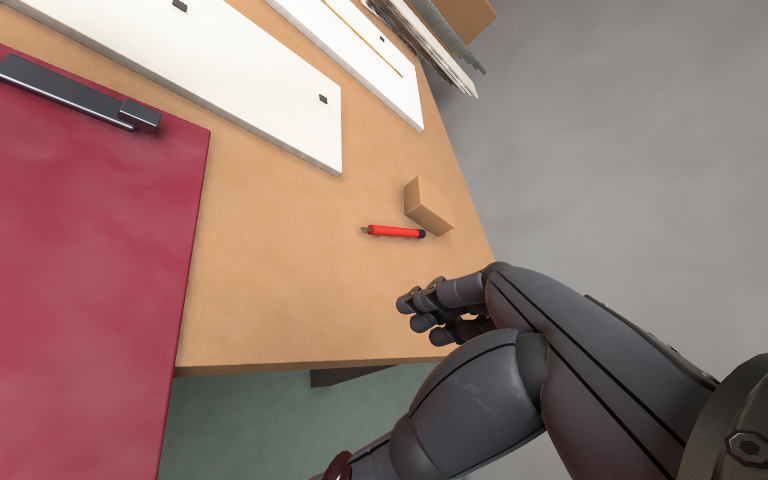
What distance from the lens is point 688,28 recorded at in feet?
3.60

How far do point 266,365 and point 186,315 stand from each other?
86mm

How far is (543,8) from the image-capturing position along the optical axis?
5.102 ft

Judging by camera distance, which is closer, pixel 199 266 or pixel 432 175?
pixel 199 266

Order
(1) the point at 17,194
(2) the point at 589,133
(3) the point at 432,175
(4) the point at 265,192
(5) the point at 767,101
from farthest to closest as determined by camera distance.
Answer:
(2) the point at 589,133 → (5) the point at 767,101 → (3) the point at 432,175 → (4) the point at 265,192 → (1) the point at 17,194

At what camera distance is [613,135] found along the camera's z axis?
1195 mm

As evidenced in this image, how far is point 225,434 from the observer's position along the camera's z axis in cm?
82.8

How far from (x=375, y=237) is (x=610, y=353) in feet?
1.41

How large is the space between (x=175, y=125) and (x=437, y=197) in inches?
17.00

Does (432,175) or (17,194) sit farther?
(432,175)

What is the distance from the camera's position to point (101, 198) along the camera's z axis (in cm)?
25.1

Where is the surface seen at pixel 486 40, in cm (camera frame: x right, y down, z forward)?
(59.9, -116.6, 178.9)

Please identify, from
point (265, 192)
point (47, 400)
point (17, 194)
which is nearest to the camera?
point (47, 400)

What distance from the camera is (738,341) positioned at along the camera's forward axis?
854 millimetres

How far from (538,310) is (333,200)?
1.322 ft

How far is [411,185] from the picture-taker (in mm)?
599

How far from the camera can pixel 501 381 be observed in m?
0.07

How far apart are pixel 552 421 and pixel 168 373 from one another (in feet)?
0.87

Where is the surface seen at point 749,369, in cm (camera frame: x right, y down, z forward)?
(5.2, 1.8, 4.3)

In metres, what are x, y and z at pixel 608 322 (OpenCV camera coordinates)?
(0.050, 0.018, 0.068)

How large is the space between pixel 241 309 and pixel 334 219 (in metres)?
0.19

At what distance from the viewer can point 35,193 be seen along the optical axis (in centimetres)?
22.4

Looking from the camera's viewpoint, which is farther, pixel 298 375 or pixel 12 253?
pixel 298 375
